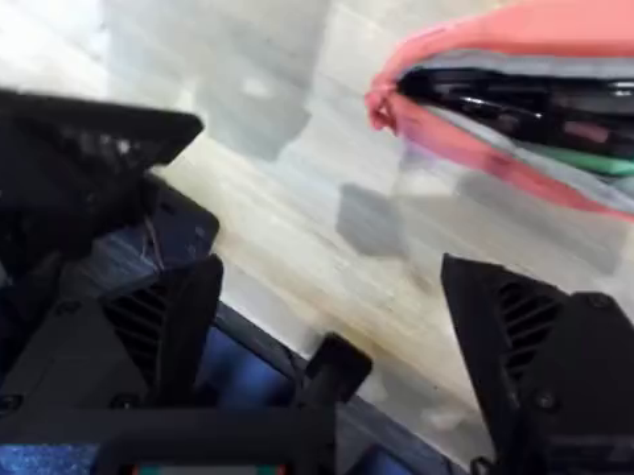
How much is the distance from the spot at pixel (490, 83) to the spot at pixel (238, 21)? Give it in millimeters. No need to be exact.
194 millimetres.
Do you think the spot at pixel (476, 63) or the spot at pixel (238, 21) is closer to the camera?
The spot at pixel (476, 63).
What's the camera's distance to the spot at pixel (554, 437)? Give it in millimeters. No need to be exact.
102 millimetres.
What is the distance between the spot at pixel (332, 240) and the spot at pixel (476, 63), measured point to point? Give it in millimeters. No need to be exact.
190 millimetres.
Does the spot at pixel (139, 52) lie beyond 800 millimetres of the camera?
No.
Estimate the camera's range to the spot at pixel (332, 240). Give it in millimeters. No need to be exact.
386 millimetres.
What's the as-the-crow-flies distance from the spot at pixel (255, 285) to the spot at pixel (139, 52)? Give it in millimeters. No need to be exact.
217 millimetres.
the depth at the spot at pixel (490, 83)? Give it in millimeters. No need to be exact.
271 millimetres.
